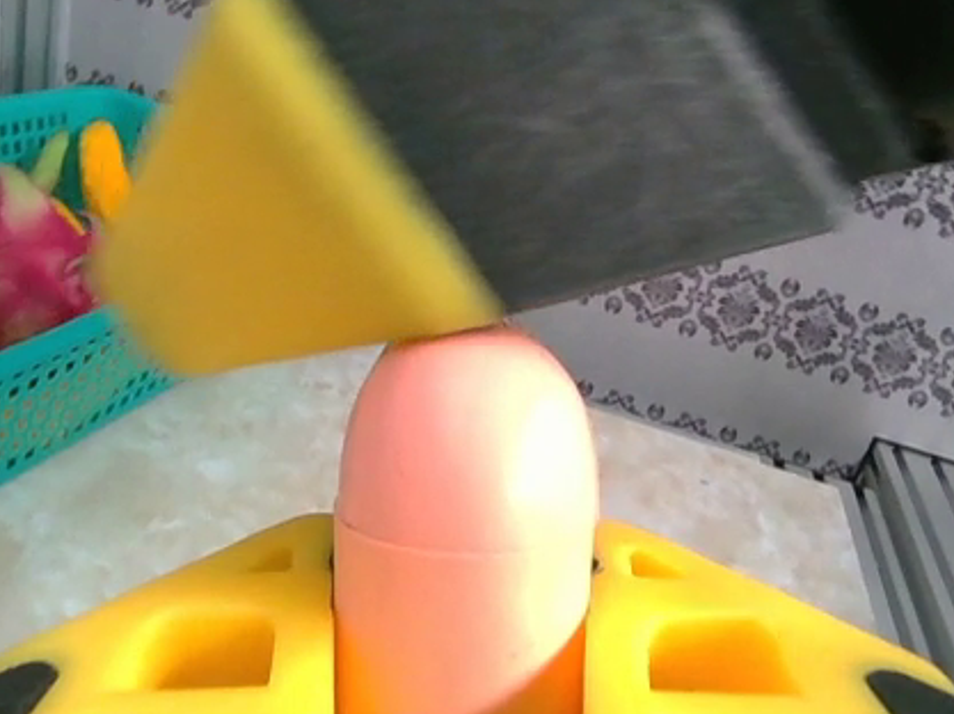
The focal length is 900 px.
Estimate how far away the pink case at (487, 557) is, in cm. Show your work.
Physical span ≈ 2.0 cm
Edges: (335, 557), (593, 557)
Span in the image = 593 − 335 = 258 px
Distance = focal length × physical span ÷ span in the image = 900 × 2.0 ÷ 258 = 7.0 cm
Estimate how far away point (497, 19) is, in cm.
7.2
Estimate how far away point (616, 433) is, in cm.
61.8
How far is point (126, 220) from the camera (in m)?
0.084
